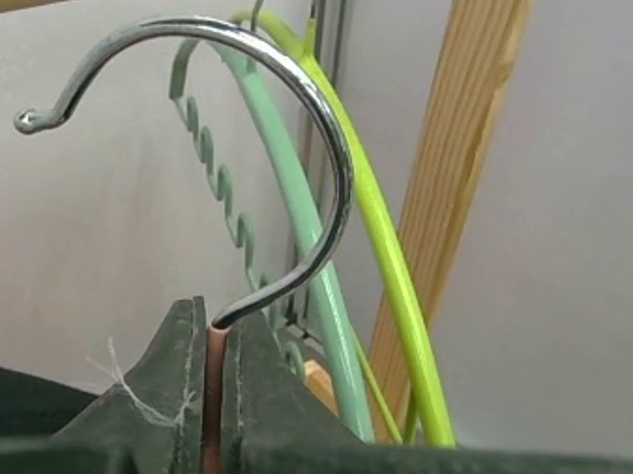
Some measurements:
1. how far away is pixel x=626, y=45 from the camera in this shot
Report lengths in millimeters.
583mm
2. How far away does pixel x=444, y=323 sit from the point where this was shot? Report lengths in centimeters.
81.2cm
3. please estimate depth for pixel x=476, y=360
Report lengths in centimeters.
80.1cm
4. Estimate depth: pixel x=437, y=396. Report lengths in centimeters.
29.8cm
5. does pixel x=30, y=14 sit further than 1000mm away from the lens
No
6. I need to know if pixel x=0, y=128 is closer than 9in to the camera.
No
